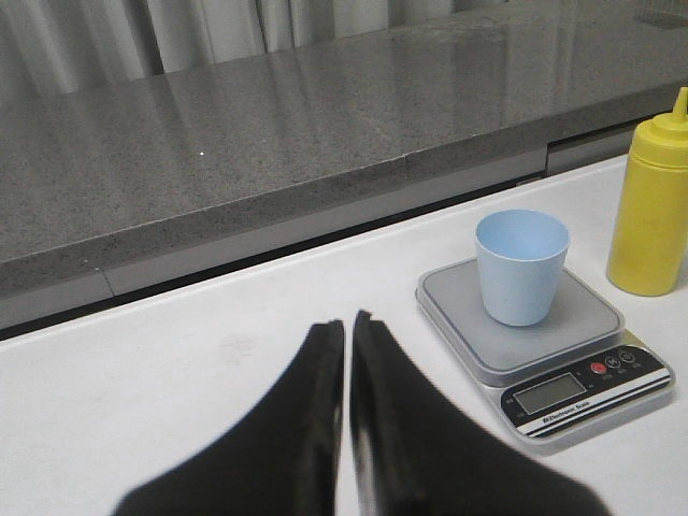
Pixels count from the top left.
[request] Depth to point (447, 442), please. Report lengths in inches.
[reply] Approximately 2.7 inches.
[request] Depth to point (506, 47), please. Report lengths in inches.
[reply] Approximately 37.9 inches.
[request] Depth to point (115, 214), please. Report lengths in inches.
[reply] Approximately 23.8 inches.
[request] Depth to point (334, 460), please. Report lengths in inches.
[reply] Approximately 3.5 inches.
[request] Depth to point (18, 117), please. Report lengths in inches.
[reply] Approximately 37.9 inches.
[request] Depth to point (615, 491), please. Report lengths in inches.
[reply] Approximately 14.8 inches.
